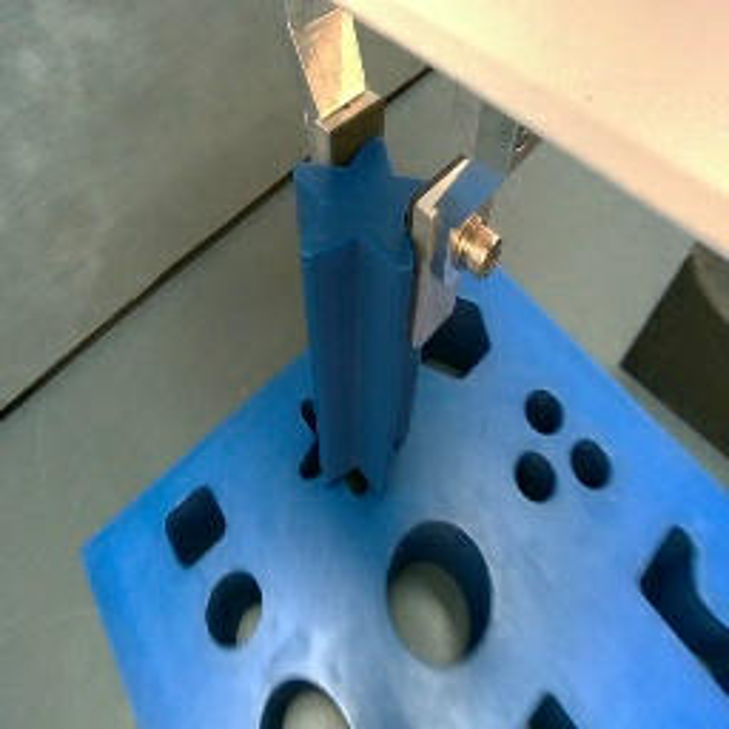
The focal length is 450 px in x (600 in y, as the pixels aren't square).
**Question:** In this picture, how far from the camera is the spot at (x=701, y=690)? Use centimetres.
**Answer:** 16.3 cm

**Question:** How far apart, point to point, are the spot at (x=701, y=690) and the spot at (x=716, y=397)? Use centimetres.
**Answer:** 13.0 cm

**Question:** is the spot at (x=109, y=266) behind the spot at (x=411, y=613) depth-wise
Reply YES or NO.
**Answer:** YES

